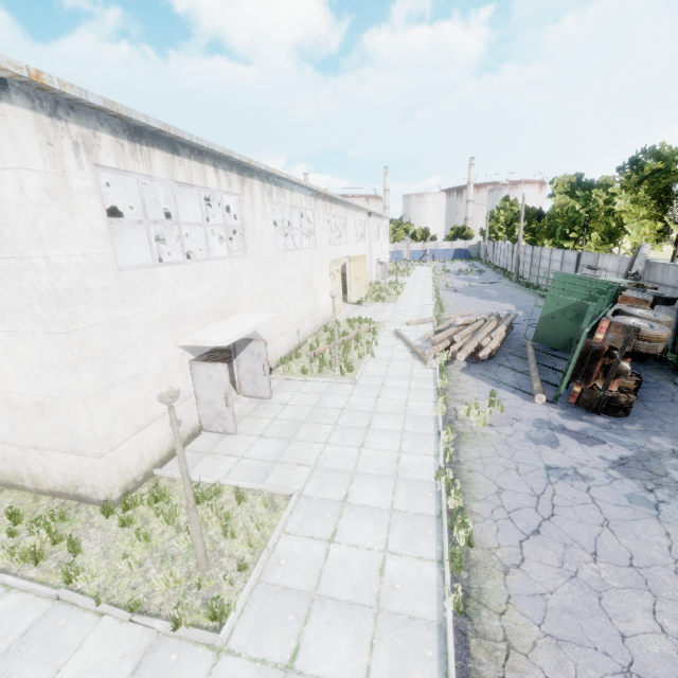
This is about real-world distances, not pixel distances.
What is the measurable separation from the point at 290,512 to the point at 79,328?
548 centimetres

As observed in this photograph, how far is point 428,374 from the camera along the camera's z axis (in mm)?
13617

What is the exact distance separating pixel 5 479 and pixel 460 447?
36.5 ft

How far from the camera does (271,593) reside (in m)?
5.41

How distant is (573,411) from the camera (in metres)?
10.4

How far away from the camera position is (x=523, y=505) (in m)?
6.91

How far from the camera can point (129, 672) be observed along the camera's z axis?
446 centimetres

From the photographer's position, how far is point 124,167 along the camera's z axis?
730 centimetres

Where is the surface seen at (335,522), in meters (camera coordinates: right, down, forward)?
(-0.07, 3.64, 6.71)

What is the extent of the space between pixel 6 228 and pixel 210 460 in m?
6.34

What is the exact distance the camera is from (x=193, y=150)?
937cm

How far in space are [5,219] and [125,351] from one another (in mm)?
3016

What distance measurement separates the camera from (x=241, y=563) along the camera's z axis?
5957 millimetres

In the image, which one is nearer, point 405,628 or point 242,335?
point 405,628

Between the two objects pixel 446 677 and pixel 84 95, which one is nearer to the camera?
pixel 446 677

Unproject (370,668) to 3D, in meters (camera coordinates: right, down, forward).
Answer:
(0.41, 4.30, 4.41)

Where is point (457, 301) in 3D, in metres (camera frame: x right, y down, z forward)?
(9.73, -3.10, 27.94)

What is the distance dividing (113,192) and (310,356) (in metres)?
15.8

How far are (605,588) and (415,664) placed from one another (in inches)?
129

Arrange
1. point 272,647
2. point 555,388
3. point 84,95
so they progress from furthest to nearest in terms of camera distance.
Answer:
point 555,388
point 84,95
point 272,647

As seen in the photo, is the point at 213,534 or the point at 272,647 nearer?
the point at 272,647

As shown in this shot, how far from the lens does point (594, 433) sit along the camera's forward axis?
921 centimetres

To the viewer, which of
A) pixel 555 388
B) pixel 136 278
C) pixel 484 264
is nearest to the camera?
pixel 136 278
